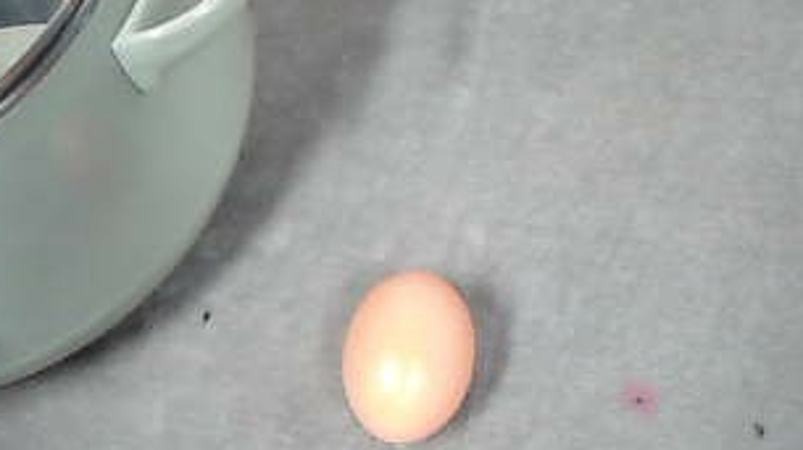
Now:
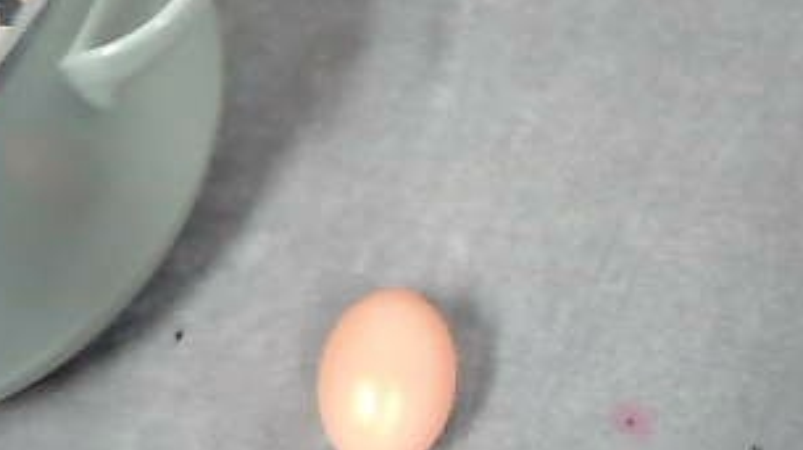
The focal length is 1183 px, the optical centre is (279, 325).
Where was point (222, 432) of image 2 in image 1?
[247, 407]
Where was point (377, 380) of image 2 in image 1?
[399, 357]
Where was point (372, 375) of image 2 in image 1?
[394, 352]
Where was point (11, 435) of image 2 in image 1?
[43, 407]
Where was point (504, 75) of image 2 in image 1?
[521, 76]
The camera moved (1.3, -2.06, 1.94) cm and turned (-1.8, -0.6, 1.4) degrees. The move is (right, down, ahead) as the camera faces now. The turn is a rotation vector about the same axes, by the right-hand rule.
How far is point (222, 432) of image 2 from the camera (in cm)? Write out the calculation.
Same point in image 1: (247, 407)
Lens distortion: small
With the camera's turn undone = (247, 407) rotated by (1.8, 0.6, -1.4) degrees = (261, 370)
Parallax in y = 370 − 432 = -62 px
Pixels from centre = 370 − 325 = 45 px
Depth = (focal length × move down − pixels from centre × move ahead) ÷ parallax = (1183 × (-2.06) − 45 × 1.94) ÷ (-62) = (-2436.98 − 87.3) ÷ (-62) = -2524.28 ÷ (-62) = 40.7 cm
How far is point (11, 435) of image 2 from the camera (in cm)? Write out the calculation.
Same point in image 1: (43, 407)
Lens distortion: small
With the camera's turn undone = (43, 407) rotated by (1.8, 0.6, -1.4) degrees = (58, 375)
Parallax in y = 375 − 435 = -60 px
Pixels from centre = 375 − 325 = 50 px
Depth = (focal length × move down − pixels from centre × move ahead) ÷ parallax = (1183 × (-2.06) − 50 × 1.94) ÷ (-60) = (-2436.98 − 97) ÷ (-60) = -2533.98 ÷ (-60) = 42.2 cm
